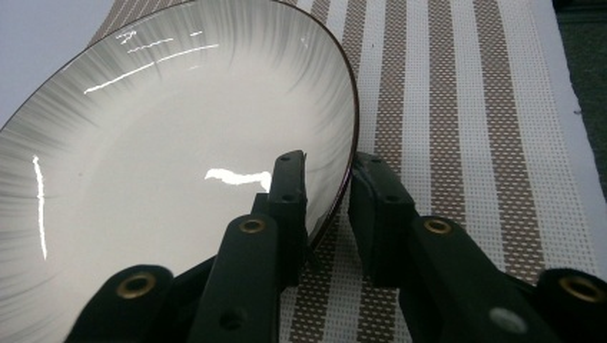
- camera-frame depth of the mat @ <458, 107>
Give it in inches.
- 5.1 inches
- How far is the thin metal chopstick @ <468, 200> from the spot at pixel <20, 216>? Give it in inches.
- Not in this picture
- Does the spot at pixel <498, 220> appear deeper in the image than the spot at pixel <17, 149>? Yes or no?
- No
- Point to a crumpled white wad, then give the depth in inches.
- Not in the image
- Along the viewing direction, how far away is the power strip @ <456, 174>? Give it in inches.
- No power strip in this image
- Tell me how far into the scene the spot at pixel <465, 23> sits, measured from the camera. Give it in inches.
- 6.0 inches
